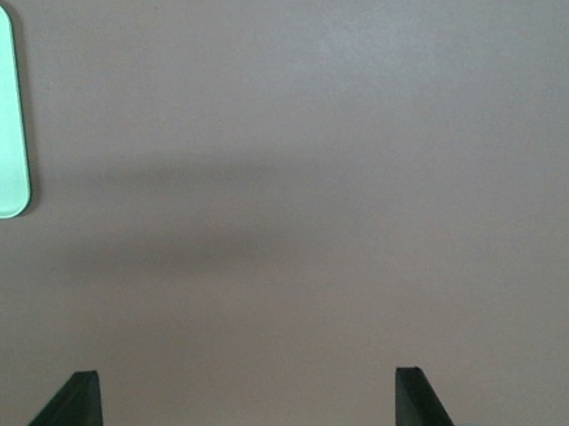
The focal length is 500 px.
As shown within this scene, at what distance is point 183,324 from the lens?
67.0 centimetres

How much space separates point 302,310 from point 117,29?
416 mm

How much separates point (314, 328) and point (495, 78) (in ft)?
1.26

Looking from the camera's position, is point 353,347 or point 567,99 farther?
point 353,347

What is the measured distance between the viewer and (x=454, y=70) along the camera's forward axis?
0.58 meters

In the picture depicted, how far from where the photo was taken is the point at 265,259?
645 millimetres

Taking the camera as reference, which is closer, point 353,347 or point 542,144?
point 542,144

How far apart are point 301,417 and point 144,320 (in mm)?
253

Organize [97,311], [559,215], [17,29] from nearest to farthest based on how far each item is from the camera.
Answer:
[17,29], [559,215], [97,311]

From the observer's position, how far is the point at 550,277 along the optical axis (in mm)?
642

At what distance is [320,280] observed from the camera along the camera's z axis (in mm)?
650

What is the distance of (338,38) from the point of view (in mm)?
575

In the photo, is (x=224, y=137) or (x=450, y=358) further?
(x=450, y=358)

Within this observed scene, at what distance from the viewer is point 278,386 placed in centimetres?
69.0

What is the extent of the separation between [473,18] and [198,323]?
50.6 cm

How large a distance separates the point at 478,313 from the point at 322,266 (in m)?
0.21

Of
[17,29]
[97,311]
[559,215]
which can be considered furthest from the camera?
[97,311]

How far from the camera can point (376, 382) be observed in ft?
2.25

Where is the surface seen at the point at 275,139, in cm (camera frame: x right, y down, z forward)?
(-1.1, -9.0, 60.6)

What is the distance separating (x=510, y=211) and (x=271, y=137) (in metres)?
0.31

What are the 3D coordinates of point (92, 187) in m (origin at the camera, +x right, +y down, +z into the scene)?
(-0.240, -0.033, 0.626)

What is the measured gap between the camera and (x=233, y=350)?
67.8 cm

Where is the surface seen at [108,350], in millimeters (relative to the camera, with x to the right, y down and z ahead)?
(-238, 185, 682)
